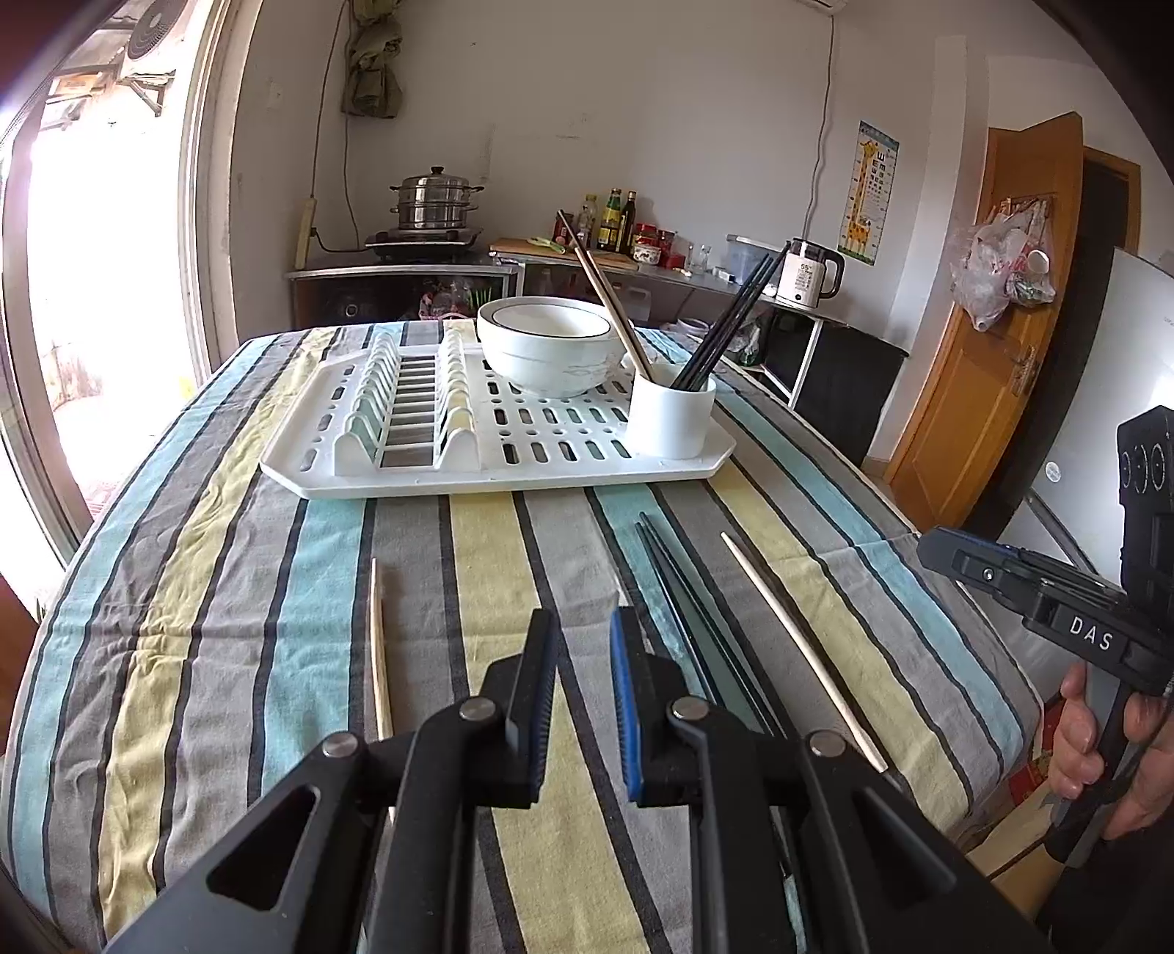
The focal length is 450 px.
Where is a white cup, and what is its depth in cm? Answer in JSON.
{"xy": [666, 422], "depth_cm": 34.4}
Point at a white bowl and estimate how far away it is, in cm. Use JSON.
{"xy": [548, 346], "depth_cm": 36.5}
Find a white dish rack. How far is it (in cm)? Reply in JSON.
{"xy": [389, 419], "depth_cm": 36.2}
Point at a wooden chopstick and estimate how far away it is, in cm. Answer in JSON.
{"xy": [858, 730], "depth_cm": 18.9}
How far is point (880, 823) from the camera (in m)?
0.04
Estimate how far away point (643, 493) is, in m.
0.34
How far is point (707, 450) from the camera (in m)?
0.38
